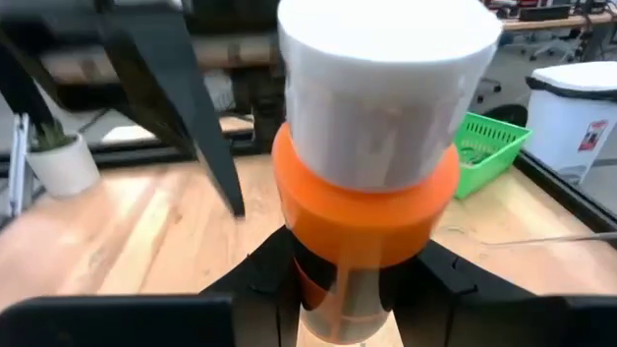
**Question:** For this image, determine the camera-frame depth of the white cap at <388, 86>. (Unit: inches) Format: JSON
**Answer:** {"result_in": 1.5}

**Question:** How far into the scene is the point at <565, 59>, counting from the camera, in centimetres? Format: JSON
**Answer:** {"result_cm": 346.3}

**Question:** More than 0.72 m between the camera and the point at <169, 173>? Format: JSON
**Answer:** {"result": false}

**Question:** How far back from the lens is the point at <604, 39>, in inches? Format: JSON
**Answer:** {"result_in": 84.9}

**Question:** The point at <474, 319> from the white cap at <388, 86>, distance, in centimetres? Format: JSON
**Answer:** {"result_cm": 4.2}

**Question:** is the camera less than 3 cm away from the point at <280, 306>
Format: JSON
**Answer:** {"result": false}

